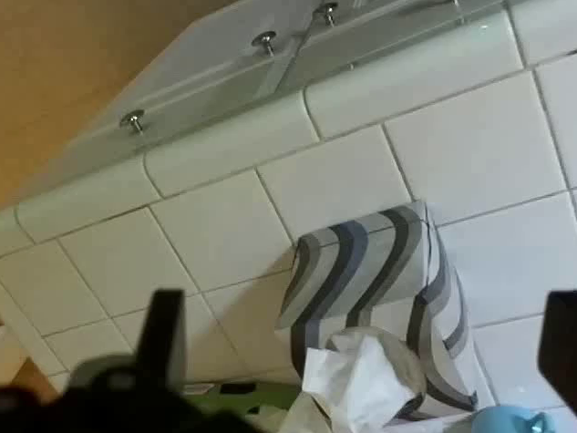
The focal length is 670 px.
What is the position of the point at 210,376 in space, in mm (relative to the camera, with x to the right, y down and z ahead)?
(-84, 172, 706)

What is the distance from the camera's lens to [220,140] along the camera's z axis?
55.7 centimetres

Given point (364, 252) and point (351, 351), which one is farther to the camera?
point (364, 252)

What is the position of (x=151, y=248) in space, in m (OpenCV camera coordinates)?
(-0.130, 0.030, 0.628)

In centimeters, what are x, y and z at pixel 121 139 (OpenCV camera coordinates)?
(-16.6, -7.6, 65.7)

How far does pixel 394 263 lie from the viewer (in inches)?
19.22

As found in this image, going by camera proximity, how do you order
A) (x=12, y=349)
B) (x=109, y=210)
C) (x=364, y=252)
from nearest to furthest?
1. (x=364, y=252)
2. (x=109, y=210)
3. (x=12, y=349)

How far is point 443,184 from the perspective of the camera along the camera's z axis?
547 millimetres

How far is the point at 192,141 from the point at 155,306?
1.435ft

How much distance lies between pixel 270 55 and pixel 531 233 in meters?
0.31

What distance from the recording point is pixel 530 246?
56.5cm

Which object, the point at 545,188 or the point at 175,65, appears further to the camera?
the point at 175,65

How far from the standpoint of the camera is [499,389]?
65.0 centimetres

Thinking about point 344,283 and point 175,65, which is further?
point 175,65

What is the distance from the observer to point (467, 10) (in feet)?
1.69

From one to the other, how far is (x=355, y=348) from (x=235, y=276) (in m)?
0.19

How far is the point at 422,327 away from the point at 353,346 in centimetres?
4.9

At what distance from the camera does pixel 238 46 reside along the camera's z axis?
794 mm

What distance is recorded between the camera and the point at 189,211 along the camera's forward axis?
59.8cm

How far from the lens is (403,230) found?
525 millimetres

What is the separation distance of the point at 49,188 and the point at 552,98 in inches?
17.46

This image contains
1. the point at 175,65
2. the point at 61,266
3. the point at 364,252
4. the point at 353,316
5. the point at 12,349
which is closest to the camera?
the point at 353,316

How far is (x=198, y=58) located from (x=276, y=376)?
411 mm
